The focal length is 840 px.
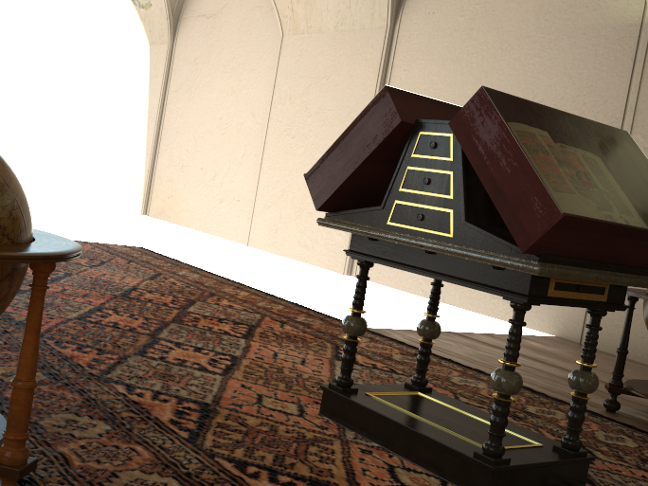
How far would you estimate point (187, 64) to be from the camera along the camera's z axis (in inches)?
766

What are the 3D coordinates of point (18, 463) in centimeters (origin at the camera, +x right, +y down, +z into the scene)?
(-109, 79, 298)

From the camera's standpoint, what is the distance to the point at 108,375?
16.6ft

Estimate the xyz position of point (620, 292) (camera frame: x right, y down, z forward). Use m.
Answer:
(1.54, 0.26, 4.42)

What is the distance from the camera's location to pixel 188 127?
19.1m

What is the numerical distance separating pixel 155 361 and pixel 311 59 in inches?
424

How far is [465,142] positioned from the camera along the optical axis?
13.3 ft

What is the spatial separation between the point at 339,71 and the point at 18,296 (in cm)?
896

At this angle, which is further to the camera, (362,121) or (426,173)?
(362,121)

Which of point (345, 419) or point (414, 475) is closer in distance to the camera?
point (414, 475)

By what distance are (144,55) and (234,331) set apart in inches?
605

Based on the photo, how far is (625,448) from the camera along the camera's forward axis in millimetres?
5534

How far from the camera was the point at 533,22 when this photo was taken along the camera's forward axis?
11690 mm

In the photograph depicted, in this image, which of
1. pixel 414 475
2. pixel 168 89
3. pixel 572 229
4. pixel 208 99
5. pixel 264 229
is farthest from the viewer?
pixel 168 89

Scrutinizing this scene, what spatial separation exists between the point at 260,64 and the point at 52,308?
11.1 m

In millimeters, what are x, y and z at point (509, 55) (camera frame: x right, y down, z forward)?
(2630, -2667, 11975)

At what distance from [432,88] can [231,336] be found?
734 centimetres

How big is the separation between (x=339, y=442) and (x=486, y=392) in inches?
91.1

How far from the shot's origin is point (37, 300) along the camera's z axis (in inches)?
116

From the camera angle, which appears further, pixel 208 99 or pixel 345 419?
pixel 208 99

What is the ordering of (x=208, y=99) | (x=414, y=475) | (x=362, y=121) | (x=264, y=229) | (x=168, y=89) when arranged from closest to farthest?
(x=414, y=475)
(x=362, y=121)
(x=264, y=229)
(x=208, y=99)
(x=168, y=89)

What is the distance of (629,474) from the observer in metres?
4.94

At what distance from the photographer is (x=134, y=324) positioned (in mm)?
6754
